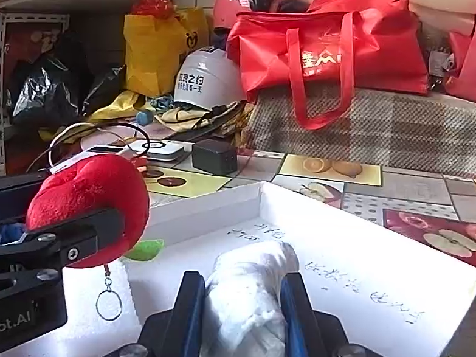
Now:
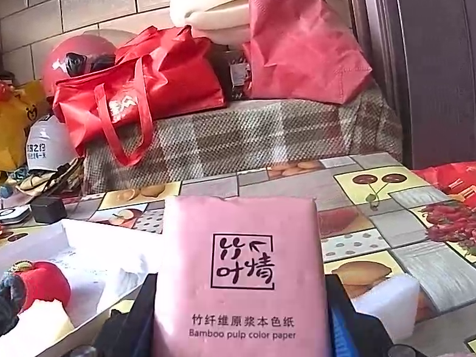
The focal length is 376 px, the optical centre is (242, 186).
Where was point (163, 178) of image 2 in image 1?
[342, 154]
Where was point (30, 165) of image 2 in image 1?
[177, 95]
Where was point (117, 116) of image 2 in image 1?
[309, 69]
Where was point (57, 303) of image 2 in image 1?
hidden
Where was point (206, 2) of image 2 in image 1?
out of view
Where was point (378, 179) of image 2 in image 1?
out of view
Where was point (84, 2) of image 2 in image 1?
out of view
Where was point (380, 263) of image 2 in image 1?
out of view
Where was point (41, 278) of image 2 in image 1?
hidden
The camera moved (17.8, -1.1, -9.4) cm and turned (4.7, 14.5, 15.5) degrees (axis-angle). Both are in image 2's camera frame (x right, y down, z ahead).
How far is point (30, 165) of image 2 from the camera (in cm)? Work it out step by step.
In image 1: (177, 95)
Lens distortion: too large to triangulate
Depth by eye: about 96.6 cm
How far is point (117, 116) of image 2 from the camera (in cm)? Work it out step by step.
In image 1: (309, 69)
Lens distortion: too large to triangulate
Depth by eye: about 80.0 cm
